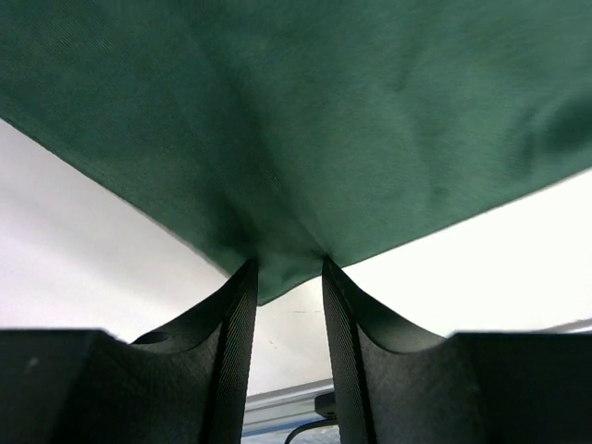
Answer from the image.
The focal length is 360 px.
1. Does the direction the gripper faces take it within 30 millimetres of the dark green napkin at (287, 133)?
no
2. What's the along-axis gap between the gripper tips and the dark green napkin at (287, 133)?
10 millimetres
